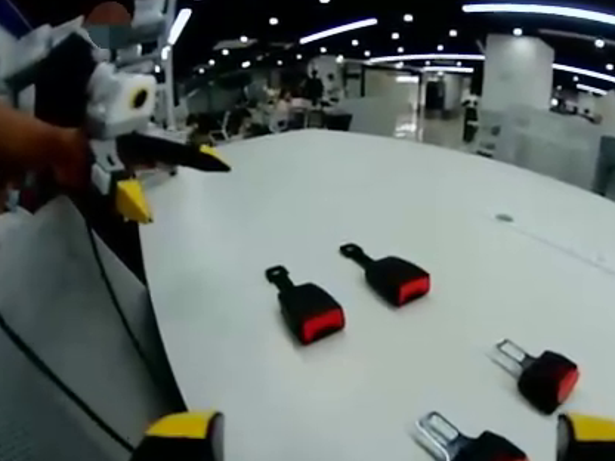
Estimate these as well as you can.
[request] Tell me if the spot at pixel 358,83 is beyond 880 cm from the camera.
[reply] no
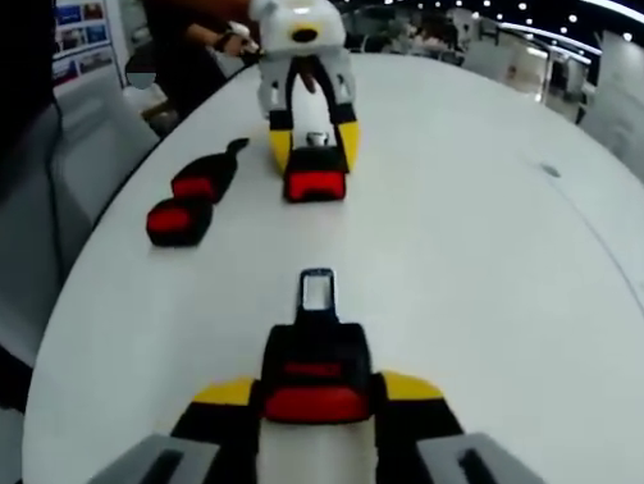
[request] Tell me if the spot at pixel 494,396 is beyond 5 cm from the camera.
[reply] yes
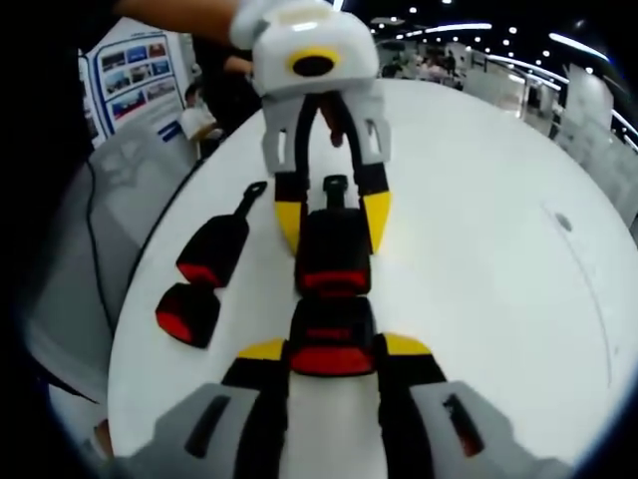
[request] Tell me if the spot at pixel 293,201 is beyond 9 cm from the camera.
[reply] yes
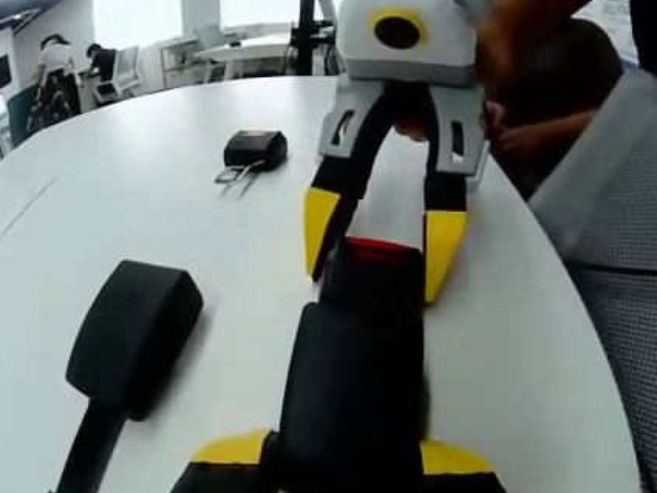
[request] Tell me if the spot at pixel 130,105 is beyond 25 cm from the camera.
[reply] yes
